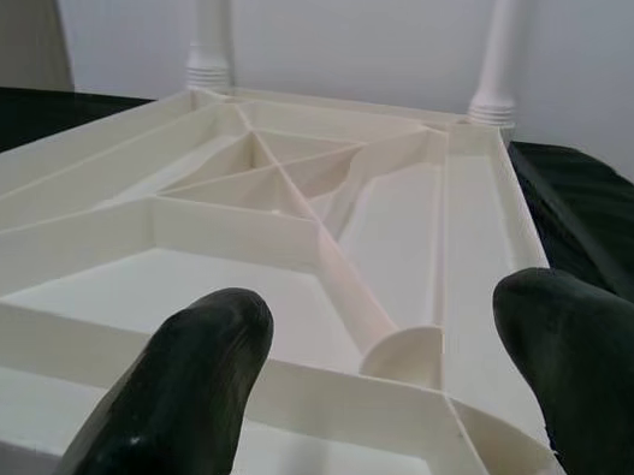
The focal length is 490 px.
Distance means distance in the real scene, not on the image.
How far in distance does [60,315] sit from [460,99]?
0.431 m

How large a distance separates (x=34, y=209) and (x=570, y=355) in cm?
26.1

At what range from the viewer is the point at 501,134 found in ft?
1.505

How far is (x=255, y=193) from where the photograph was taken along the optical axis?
302 millimetres

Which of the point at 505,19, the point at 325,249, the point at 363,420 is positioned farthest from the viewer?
the point at 505,19

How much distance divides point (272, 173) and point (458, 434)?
0.216 meters

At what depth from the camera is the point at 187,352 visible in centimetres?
7.0

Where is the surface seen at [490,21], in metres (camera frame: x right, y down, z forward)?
(0.166, -0.207, 0.462)

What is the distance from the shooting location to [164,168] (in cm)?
35.5

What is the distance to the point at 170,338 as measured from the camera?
7.3 cm

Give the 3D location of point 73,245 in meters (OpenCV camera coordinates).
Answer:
(-0.115, 0.004, 0.238)

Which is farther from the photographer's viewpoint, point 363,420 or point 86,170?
point 86,170

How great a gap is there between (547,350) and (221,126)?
40.6 centimetres

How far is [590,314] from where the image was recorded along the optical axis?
7.3 centimetres

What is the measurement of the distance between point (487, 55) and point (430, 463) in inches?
17.00

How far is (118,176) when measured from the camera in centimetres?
31.3

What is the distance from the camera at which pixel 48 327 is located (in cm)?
16.3

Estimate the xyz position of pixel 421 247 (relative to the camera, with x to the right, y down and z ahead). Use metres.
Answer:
(0.058, 0.005, 0.268)

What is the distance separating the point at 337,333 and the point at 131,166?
200mm

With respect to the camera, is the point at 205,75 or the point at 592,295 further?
the point at 205,75

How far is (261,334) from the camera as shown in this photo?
9.6 centimetres

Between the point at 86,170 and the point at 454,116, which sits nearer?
the point at 86,170

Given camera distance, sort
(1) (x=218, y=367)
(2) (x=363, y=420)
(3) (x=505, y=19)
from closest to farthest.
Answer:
1. (1) (x=218, y=367)
2. (2) (x=363, y=420)
3. (3) (x=505, y=19)
